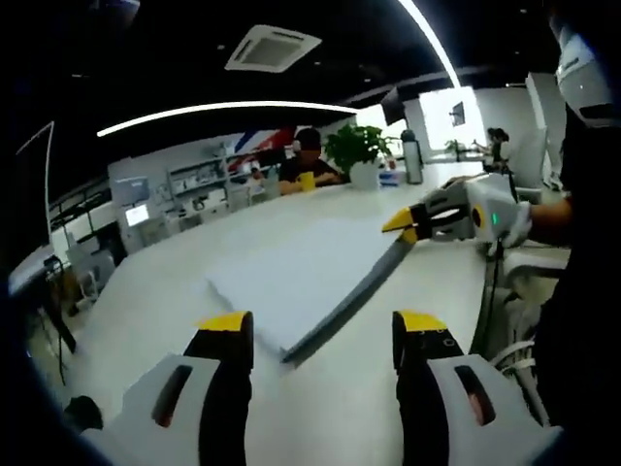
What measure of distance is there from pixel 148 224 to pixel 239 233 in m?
2.438

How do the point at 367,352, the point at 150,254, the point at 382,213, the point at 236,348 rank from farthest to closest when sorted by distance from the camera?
1. the point at 150,254
2. the point at 382,213
3. the point at 367,352
4. the point at 236,348

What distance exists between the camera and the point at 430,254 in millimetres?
245

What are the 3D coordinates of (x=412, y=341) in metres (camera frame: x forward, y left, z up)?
(0.077, -0.043, -0.052)

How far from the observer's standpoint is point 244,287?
23.5 cm

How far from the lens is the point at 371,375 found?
0.111 m

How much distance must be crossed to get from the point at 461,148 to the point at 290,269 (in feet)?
12.196

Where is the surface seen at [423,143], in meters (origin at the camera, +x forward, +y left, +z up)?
(4.502, -2.685, 2.177)

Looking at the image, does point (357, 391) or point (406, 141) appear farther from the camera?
point (406, 141)

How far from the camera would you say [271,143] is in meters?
5.535

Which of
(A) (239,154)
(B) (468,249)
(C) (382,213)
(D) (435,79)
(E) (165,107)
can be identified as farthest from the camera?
(A) (239,154)

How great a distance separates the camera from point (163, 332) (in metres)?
0.179

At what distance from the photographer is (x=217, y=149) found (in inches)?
184.24

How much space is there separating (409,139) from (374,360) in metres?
0.840

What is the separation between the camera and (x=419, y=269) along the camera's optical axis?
222 millimetres

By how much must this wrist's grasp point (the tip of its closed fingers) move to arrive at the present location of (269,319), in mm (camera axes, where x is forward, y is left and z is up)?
(44, 43, -33)

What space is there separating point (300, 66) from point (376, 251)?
382.5cm

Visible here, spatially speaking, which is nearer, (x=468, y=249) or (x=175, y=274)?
(x=468, y=249)

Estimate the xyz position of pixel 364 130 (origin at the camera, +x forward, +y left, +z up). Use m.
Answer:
(0.827, -0.198, 0.430)

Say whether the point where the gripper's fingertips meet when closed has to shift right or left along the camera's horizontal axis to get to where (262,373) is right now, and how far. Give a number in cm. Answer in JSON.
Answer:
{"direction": "left", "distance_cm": 4.3}

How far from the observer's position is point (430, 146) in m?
4.418

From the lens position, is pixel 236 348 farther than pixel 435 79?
No

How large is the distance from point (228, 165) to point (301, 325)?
552.5 cm

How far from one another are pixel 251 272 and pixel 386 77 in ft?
16.976

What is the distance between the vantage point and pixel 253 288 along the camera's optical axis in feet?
0.755

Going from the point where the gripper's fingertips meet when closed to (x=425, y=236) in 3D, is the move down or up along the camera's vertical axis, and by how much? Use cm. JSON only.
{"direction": "up", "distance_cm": 3.8}

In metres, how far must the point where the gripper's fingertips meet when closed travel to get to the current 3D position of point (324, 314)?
0.045
